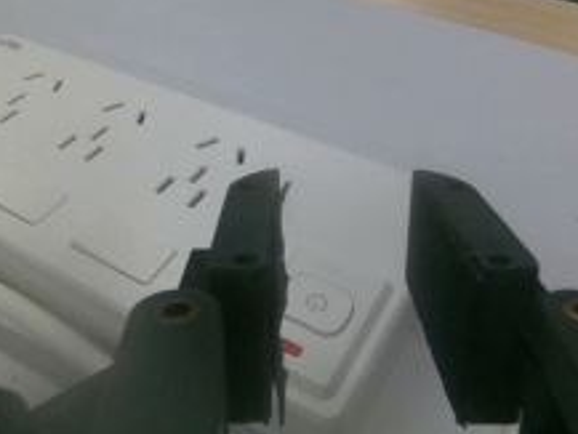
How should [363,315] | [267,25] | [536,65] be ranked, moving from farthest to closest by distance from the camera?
[267,25]
[536,65]
[363,315]

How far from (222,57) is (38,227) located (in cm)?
14.2

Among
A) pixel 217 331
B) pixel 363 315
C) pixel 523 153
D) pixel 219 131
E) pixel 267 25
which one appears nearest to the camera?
pixel 217 331

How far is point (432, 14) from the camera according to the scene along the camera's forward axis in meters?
0.342

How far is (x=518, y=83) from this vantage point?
258 mm

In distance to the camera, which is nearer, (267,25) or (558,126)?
(558,126)

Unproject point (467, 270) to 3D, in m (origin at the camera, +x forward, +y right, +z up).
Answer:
(0.079, 0.024, -0.007)

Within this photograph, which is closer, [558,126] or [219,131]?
[219,131]

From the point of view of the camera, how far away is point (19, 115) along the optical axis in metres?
0.211

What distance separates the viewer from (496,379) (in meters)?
0.081

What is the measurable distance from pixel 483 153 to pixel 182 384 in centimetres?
19.3

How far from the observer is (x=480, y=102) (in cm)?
25.0

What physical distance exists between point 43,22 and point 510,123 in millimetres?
247

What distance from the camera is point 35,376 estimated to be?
0.544ft

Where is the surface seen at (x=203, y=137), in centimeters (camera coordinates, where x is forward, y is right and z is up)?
(19.9, -2.9, 2.8)

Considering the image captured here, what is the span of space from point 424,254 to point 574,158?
158 mm

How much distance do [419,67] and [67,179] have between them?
0.549 ft

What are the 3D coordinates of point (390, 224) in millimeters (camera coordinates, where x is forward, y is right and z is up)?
(169, 29, -2)

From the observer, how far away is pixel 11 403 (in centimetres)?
6.2

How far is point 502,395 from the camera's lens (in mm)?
82

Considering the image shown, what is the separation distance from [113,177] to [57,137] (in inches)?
1.28

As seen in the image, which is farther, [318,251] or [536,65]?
[536,65]

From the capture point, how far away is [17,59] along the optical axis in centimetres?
23.7
